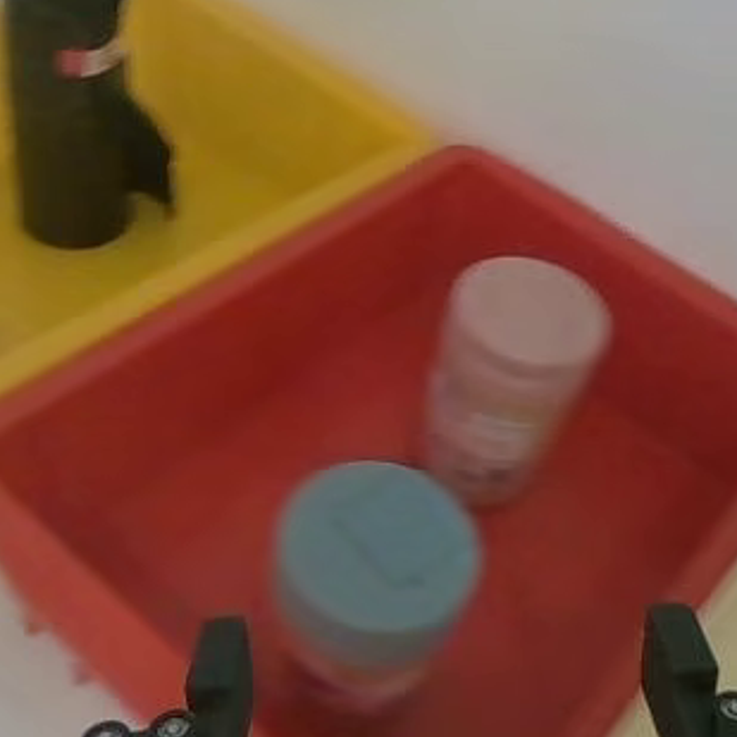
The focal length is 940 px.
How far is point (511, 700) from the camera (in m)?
0.300
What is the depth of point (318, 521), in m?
0.229
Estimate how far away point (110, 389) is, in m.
0.272
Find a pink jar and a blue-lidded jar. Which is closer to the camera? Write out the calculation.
Pink jar: pixel (518, 370), depth ≈ 28.5 cm
Blue-lidded jar: pixel (375, 578), depth ≈ 22.2 cm
Depths: 22.2 < 28.5
Closer: blue-lidded jar
